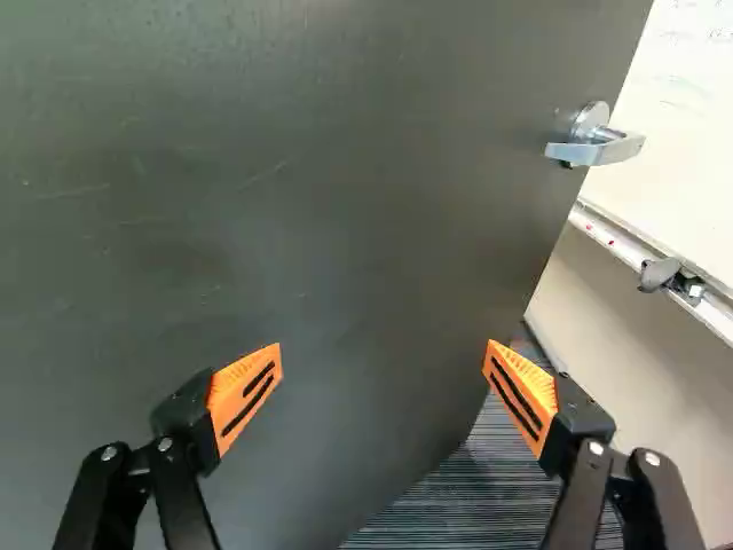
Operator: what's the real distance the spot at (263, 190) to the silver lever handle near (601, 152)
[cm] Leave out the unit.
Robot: 35.3
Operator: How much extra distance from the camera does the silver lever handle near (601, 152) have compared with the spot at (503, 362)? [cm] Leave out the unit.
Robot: 14.1
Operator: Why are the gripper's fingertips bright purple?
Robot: The gripper's fingertips are actually orange, not purple.
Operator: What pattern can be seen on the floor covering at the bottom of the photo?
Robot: Thin stripes
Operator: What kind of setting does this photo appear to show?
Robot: Indoors, by a door and whiteboard
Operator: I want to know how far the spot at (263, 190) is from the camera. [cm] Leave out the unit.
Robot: 19.5
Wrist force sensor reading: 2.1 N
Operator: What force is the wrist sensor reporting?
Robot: 2.1 N
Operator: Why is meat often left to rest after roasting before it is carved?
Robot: Resting helps the meat hold on to its juices when it is cut.
